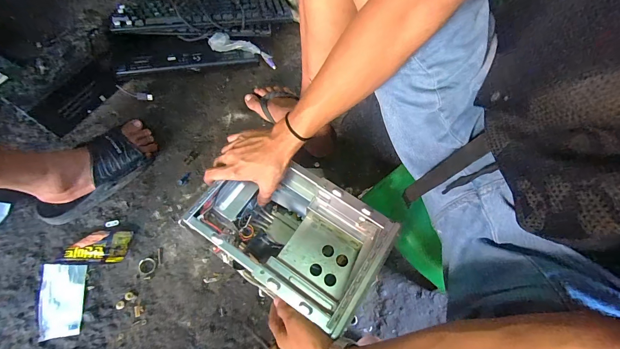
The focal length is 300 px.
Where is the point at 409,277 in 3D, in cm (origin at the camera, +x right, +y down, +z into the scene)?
(20.4, 21.2, 62.5)

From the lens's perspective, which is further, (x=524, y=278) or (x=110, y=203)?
(x=110, y=203)

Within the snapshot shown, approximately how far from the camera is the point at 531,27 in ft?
0.808

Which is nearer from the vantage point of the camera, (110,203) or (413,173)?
(413,173)

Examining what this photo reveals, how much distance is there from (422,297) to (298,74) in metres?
0.614

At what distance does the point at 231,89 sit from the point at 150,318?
0.537m

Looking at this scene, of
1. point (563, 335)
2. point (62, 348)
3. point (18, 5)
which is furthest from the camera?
point (18, 5)

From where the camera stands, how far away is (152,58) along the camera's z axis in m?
0.748

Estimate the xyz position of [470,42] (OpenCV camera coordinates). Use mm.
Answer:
(195, -160, 368)

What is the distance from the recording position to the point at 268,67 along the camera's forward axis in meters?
0.794

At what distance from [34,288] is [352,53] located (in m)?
0.708

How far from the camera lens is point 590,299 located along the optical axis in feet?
0.943

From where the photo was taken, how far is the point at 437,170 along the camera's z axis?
402mm

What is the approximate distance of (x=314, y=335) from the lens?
388 mm

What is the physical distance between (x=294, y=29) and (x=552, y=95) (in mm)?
775

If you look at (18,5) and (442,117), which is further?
(18,5)

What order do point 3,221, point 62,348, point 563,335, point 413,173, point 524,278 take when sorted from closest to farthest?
1. point 563,335
2. point 524,278
3. point 413,173
4. point 62,348
5. point 3,221

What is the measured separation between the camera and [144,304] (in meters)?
0.578

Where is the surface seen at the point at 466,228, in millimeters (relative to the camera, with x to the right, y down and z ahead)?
(193, 67, 373)

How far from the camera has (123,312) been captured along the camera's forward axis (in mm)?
571

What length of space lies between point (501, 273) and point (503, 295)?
23 mm

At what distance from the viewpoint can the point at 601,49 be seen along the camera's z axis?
7.79 inches

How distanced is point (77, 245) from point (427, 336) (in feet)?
2.082
